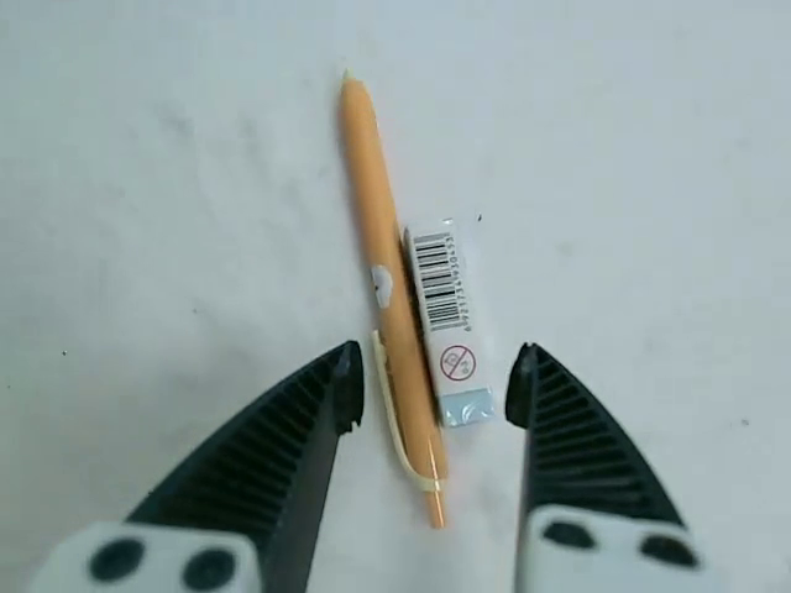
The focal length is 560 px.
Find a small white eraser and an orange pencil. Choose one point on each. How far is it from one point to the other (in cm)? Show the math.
Small white eraser: at (462, 388), depth ~ 16.4 cm
Orange pencil: at (413, 395), depth ~ 16.8 cm
Gap in the image plane ~ 1.5 cm
Depth gap = 16.8 - 16.4 = 0.4 cm
Distance = sqrt(gap in the image plane**2 + depth gap**2) = sqrt(1.5**2 + 0.4**2) = 1.6 cm
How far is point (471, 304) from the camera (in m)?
0.171
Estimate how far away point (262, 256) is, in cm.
18.8
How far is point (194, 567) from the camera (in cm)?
7.8
